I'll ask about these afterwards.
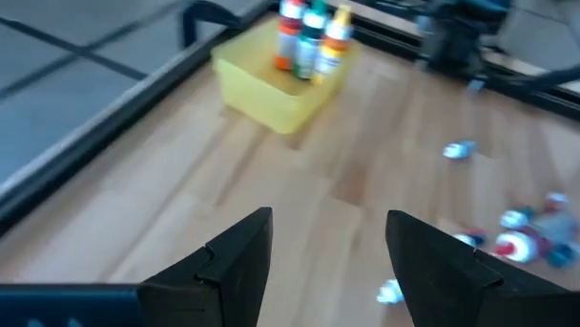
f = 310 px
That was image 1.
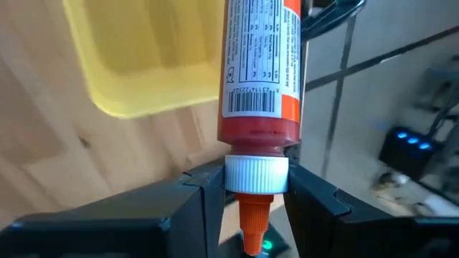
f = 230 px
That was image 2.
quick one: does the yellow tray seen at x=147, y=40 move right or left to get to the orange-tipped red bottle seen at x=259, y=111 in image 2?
right

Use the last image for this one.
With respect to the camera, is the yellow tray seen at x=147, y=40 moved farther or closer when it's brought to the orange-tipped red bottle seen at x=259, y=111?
closer

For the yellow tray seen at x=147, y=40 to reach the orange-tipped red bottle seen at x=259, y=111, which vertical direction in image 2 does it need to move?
down

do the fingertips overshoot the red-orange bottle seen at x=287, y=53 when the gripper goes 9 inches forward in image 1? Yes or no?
no

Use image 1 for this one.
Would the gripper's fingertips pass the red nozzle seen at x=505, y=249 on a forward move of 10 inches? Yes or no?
yes

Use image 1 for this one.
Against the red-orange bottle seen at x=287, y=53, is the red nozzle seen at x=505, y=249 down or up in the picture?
down

